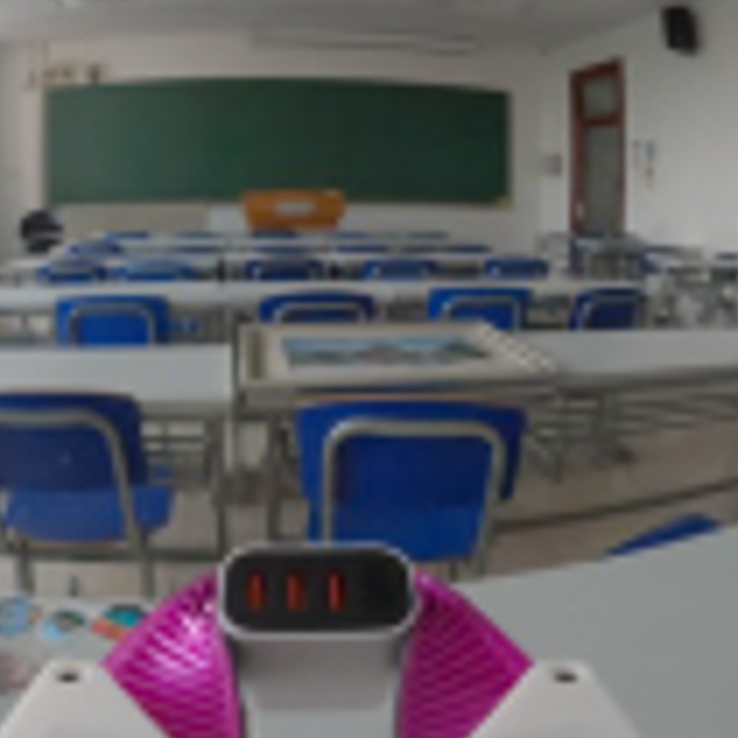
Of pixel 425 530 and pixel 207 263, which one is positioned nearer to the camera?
pixel 425 530

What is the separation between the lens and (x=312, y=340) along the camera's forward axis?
54.80 inches

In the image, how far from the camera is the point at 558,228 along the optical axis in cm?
724.8

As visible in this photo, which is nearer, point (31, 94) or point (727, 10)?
point (727, 10)

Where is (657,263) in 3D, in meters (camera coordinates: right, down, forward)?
(2.176, -0.752, 4.214)

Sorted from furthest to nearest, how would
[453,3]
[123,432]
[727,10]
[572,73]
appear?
[572,73] → [453,3] → [727,10] → [123,432]

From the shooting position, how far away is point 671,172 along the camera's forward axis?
16.677ft

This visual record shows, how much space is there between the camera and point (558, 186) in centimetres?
714.2

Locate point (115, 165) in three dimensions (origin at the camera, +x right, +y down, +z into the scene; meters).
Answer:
(-2.796, -2.255, 6.172)

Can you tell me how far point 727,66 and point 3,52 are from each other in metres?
7.51

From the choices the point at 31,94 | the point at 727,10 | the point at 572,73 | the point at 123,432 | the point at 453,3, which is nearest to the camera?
the point at 123,432

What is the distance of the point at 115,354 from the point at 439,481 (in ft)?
2.55

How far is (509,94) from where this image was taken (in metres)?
7.13

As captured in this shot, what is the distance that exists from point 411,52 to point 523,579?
24.073ft

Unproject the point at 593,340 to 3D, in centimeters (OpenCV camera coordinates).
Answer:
(59.0, -6.7, 153.7)

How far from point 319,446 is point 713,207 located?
4934 millimetres

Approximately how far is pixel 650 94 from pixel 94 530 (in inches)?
239.62

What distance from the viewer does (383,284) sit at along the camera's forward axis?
7.528ft

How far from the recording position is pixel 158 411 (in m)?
1.04

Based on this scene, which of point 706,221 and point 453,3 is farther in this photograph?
point 453,3

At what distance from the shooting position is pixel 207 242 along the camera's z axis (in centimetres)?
371.5

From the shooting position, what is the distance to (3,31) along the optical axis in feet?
16.59

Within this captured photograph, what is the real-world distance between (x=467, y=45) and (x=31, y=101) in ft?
17.42
